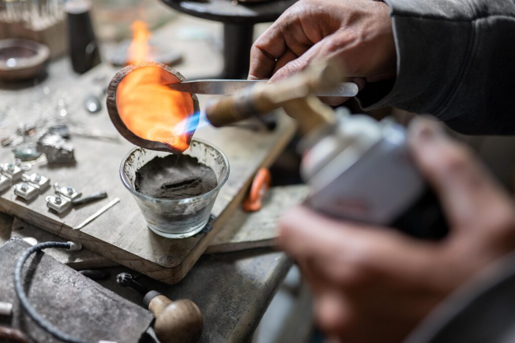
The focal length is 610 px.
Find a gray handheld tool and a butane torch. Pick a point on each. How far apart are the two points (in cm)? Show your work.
Gray handheld tool: pixel (248, 83), depth ≈ 46.8 cm
Butane torch: pixel (345, 155), depth ≈ 31.3 cm
Difference across the image ≈ 7.9 cm
Depth difference = 46.8 - 31.3 = 15.5 cm
Distance = sqrt(difference across the image^2 + depth difference^2) = sqrt(7.9^2 + 15.5^2) = 17.4 cm
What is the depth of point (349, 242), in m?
0.304
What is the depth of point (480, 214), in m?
0.294
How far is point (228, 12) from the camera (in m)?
0.636
